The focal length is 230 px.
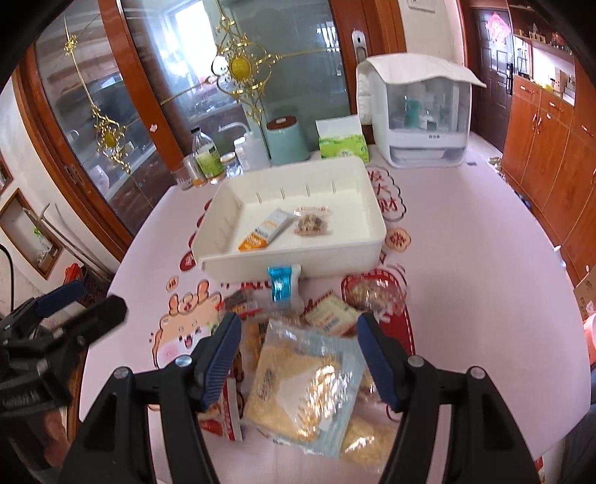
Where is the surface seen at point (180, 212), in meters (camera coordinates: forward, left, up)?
(0.617, 0.358, 0.133)

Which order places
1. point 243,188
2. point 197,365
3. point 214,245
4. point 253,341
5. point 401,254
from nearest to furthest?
point 197,365 < point 253,341 < point 401,254 < point 214,245 < point 243,188

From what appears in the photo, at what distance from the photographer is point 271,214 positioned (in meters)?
0.46

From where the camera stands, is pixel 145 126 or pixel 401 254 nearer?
pixel 401 254

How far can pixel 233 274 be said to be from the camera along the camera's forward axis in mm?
373

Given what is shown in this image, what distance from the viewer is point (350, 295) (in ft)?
1.04

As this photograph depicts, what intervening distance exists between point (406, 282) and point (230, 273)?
0.949ft

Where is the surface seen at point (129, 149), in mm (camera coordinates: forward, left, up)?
(673, 704, 446)

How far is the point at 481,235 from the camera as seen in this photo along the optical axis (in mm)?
344

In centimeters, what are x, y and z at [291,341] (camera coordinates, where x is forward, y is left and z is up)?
(24.6, 0.9, -9.7)

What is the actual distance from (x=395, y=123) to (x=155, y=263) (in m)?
0.68

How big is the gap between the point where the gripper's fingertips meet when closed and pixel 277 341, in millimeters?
143

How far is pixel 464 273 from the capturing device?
12.18 inches

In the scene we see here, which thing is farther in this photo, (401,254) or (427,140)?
(427,140)

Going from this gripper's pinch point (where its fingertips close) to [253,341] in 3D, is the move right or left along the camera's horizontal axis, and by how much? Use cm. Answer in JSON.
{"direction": "left", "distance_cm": 6.0}

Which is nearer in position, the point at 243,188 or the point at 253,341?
the point at 253,341

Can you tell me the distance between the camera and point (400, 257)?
36.2 cm

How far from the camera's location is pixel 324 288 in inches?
14.09

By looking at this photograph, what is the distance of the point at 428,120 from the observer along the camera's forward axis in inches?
15.99

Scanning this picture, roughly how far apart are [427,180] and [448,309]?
0.34m

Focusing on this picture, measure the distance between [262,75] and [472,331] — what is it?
773 millimetres

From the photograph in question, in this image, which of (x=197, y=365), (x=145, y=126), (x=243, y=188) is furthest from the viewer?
(x=145, y=126)

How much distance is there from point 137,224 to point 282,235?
1079mm

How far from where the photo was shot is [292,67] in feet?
1.59

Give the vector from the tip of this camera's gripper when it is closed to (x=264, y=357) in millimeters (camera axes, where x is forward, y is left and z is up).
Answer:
(119, 42, -84)

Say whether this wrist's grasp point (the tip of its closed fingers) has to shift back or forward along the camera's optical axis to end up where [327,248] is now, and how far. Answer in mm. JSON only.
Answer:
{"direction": "forward", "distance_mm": 174}
